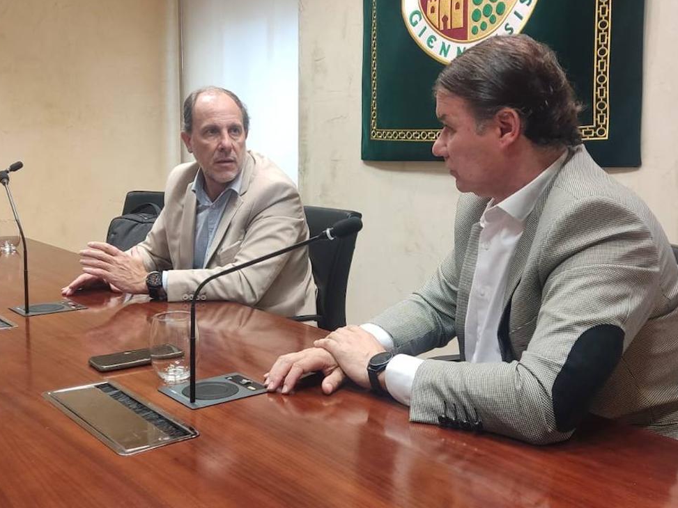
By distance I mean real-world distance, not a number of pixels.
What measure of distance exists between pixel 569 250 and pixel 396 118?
2028 mm

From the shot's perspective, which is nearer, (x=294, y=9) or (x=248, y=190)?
(x=248, y=190)

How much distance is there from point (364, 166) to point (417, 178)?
1.12 ft

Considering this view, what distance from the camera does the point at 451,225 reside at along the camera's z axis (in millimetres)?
2920

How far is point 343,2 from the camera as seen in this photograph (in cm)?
334

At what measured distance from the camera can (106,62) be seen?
4469 millimetres

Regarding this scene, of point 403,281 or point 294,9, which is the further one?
point 294,9

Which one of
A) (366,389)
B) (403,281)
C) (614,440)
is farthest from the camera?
(403,281)

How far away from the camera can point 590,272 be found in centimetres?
107

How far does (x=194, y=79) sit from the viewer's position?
183 inches

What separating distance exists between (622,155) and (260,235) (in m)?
1.18

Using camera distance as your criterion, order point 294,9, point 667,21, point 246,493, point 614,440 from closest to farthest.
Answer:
point 246,493 < point 614,440 < point 667,21 < point 294,9

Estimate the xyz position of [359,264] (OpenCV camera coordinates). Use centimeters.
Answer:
(10, 5, 340)

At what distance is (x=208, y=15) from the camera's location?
14.6ft

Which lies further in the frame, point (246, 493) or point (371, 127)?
point (371, 127)

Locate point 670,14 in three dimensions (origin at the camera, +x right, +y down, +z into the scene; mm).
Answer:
(1012, -730, 2153)

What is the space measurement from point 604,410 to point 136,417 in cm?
76

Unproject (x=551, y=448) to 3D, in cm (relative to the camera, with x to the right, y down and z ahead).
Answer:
(30, 27, 100)

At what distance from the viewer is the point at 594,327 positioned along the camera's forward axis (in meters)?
1.03

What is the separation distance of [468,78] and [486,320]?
45 centimetres

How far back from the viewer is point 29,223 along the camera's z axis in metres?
4.33

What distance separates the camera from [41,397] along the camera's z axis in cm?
118

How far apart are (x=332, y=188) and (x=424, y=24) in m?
0.93
